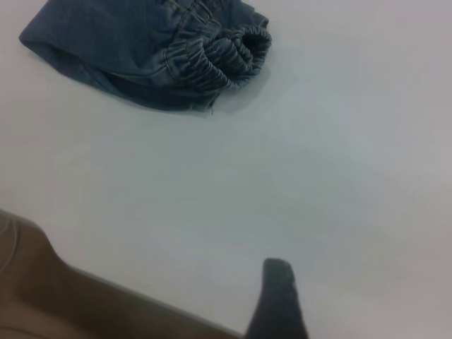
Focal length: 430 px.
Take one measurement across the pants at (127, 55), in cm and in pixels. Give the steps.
True size ≈ 27.9 cm
Edges: (38, 55), (265, 55)
Size in pixels = 265 − 38 = 227 px
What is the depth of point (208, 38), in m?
0.465
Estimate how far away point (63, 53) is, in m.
0.518
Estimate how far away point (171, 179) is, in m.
0.461
